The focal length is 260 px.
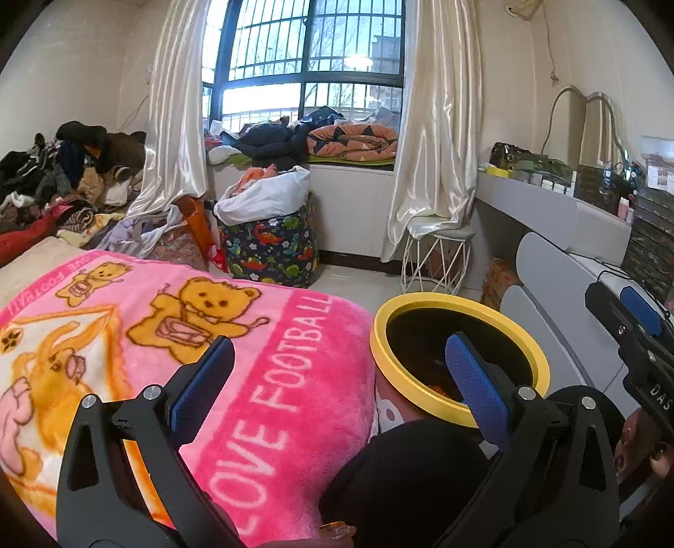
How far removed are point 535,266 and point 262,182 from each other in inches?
45.05

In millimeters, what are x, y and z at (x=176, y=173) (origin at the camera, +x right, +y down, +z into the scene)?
(-1071, -625, 1409)

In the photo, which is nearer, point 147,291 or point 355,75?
point 147,291

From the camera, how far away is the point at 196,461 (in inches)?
6.25

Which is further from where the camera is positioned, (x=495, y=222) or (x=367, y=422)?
(x=495, y=222)

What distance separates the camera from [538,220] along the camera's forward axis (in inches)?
24.54

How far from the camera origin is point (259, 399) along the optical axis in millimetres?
247

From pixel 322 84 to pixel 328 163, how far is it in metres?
1.076

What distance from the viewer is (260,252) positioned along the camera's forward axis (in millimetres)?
1221

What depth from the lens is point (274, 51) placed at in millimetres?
1768

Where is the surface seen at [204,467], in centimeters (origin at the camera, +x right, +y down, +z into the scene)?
(-11.7, 17.7, 15.6)

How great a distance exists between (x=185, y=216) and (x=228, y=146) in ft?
1.874

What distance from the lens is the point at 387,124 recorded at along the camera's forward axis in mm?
1395

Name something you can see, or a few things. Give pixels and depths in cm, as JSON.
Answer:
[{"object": "pink blanket", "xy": [169, 337], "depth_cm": 30.3}, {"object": "floor", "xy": [358, 278], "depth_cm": 156.8}]

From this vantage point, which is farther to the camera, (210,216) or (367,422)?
(210,216)

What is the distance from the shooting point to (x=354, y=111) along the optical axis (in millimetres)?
1939

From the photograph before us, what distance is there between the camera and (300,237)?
1.262 m

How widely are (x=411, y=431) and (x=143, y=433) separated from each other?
0.734 feet
